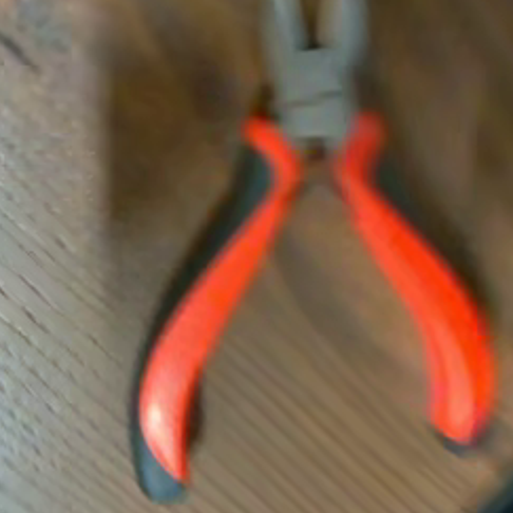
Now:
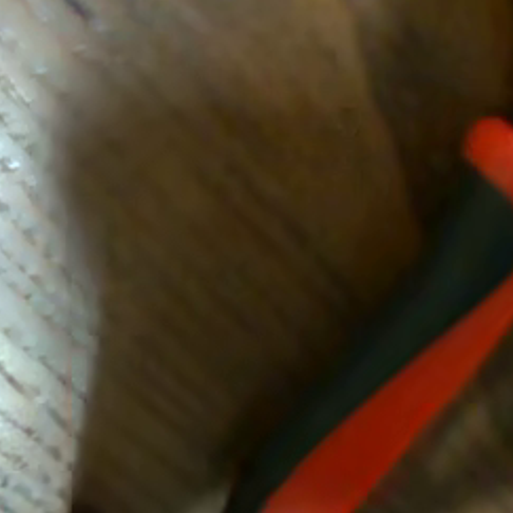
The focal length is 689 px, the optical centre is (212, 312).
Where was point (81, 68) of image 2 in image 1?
[36, 103]
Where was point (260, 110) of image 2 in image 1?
[133, 119]
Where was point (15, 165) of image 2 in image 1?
[1, 156]
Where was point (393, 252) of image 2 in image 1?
[217, 196]
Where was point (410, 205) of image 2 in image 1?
[222, 168]
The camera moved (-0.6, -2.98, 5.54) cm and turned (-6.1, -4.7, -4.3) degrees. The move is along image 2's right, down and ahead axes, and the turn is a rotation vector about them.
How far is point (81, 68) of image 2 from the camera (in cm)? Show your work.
Match in image 1: (36, 103)
Lens distortion: small
With the camera's turn undone = (36, 103) rotated by (6.1, 4.7, 4.3) degrees = (109, 13)
Shift in y = 13 - 68 = -55 px
Pixels from centre = 13 - 312 = -299 px
Depth = (focal length · move down - pixels from centre · move ahead) / shift = (689 · (-2.98) - (-299) · 5.54) / (-55) = (-2053.22 - (-1656.46)) / (-55) = -396.76 / (-55) = 7.2 cm
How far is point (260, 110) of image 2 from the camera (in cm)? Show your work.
Match in image 1: (133, 119)
Lens distortion: small
With the camera's turn undone = (133, 119) rotated by (6.1, 4.7, 4.3) degrees = (206, 35)
Shift in y = 35 - 110 = -75 px
Pixels from centre = 35 - 312 = -277 px
Depth = (focal length · move down - pixels from centre · move ahead) / shift = (689 · (-2.98) - (-277) · 5.54) / (-75) = (-2053.22 - (-1534.58)) / (-75) = -518.64 / (-75) = 6.9 cm
